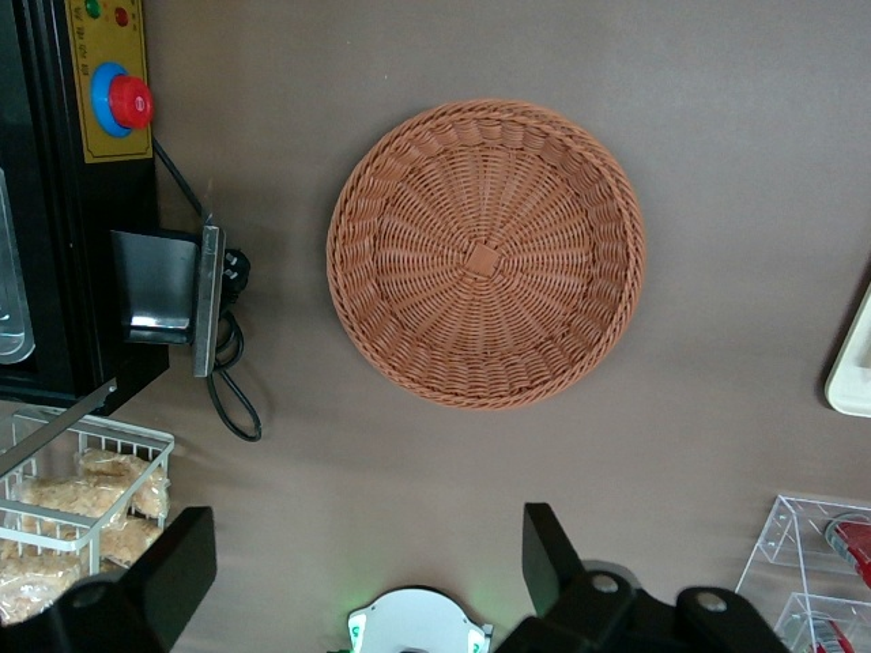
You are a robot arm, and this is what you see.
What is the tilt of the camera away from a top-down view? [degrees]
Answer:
approximately 21°
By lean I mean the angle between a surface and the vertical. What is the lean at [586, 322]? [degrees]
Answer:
approximately 37°
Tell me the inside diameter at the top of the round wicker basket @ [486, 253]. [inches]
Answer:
approximately 10.8 inches
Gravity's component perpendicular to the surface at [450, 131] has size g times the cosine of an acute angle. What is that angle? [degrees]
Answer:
approximately 54°
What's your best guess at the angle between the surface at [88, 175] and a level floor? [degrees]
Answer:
approximately 87°
